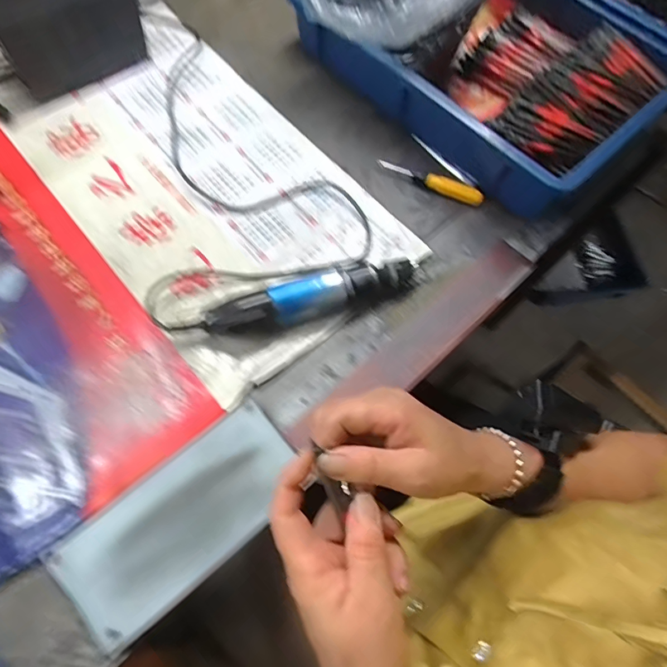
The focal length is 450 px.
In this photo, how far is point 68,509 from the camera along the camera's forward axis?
0.37 m

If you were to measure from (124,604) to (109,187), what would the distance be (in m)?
0.42

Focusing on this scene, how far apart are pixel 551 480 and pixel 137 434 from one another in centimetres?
34.0

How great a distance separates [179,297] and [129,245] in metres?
0.09

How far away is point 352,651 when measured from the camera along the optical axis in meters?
0.23

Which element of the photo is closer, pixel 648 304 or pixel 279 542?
pixel 279 542

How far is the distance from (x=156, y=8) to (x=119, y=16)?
0.15 meters

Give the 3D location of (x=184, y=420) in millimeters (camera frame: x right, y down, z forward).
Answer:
(-136, 80, 407)

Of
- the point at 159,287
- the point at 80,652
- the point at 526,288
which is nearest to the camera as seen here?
the point at 80,652

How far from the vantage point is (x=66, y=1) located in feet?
1.63

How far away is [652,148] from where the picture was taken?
24.27 inches

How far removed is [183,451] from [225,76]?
0.49m

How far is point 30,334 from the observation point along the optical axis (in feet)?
1.44

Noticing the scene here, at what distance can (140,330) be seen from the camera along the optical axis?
0.44m

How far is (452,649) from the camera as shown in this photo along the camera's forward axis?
0.29m

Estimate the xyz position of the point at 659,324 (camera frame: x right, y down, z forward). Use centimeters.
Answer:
(96.2, -2.7, 131.5)

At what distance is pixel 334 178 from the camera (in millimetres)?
524

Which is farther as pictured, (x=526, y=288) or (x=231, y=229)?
(x=526, y=288)

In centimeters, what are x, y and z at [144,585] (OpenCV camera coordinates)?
(-14.8, 19.7, 34.9)

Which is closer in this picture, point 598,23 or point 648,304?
point 598,23

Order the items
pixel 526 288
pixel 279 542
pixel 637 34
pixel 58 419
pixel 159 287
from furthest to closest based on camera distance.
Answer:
1. pixel 526 288
2. pixel 637 34
3. pixel 159 287
4. pixel 58 419
5. pixel 279 542

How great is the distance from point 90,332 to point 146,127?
27.7 centimetres

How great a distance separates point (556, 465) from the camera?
1.040ft
